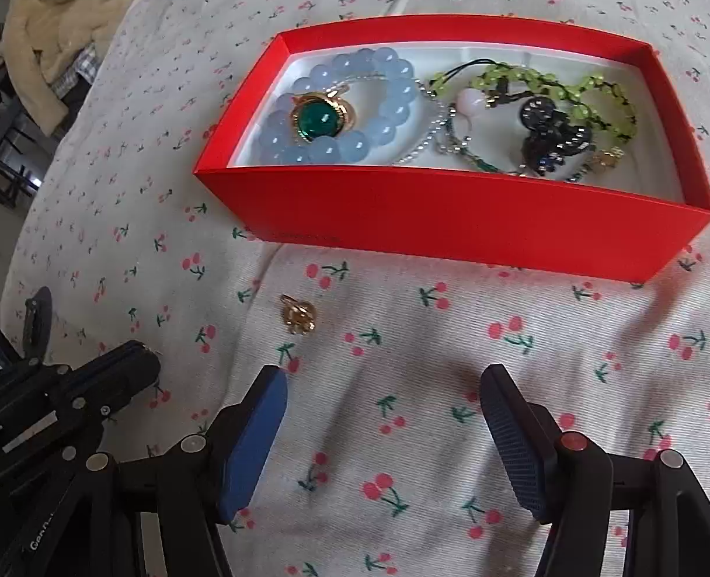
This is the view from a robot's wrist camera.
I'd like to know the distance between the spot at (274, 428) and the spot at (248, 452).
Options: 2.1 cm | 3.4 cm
2.1 cm
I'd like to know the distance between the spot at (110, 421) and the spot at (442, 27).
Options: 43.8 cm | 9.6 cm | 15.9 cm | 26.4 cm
26.4 cm
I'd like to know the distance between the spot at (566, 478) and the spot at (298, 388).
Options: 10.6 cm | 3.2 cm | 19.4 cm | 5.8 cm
10.6 cm
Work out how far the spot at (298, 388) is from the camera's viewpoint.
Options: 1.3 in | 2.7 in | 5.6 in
5.6 in
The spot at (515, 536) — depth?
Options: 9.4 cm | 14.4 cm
9.4 cm
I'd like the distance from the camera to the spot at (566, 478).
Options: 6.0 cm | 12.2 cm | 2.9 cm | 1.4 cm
6.0 cm
